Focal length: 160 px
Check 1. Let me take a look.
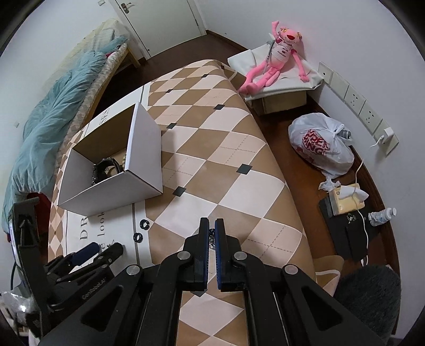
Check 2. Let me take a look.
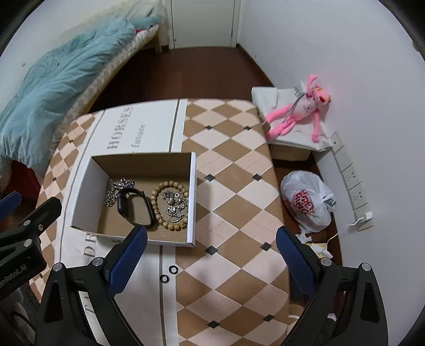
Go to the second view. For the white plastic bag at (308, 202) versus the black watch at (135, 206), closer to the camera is the black watch.
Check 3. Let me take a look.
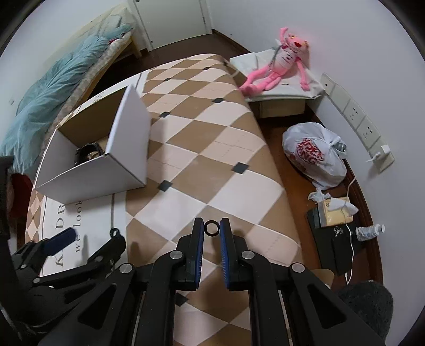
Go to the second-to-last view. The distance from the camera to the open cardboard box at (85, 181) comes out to 200 mm.
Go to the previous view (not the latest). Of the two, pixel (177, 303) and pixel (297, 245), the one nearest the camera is pixel (297, 245).
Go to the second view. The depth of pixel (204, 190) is 271 mm.
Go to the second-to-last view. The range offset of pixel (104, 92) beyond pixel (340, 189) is 610 mm.
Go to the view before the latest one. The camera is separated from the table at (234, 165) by 295 mm.
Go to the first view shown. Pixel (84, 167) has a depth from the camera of 254 mm.
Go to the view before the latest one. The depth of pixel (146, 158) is 227 mm.
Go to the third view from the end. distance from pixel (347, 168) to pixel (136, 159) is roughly 703 mm
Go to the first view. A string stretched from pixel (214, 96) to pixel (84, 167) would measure 283 mm.
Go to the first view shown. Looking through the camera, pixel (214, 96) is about 259 mm away.
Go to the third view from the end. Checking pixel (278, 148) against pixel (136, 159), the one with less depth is pixel (136, 159).
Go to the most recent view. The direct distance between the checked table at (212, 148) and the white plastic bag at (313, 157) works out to 430 mm.
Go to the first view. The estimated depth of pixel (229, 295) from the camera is 138 mm.
